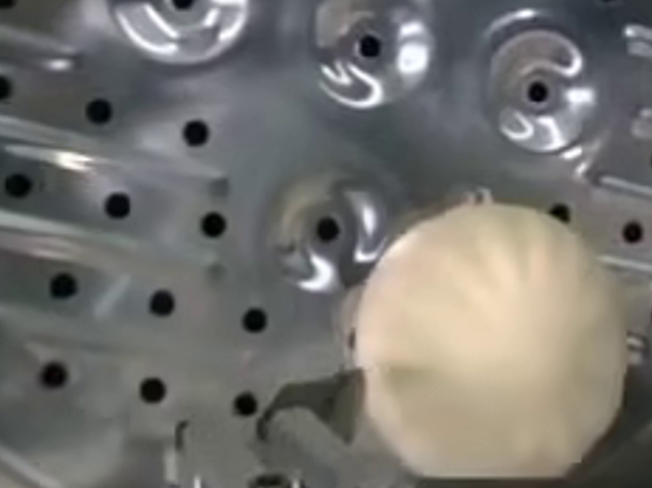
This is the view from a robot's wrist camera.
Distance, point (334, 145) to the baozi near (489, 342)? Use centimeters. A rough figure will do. 7 centimeters
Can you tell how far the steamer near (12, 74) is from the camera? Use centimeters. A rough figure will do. 25 centimeters
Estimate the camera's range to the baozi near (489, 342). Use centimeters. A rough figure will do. 24 centimeters
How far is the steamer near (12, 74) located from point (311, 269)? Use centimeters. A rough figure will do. 9 centimeters
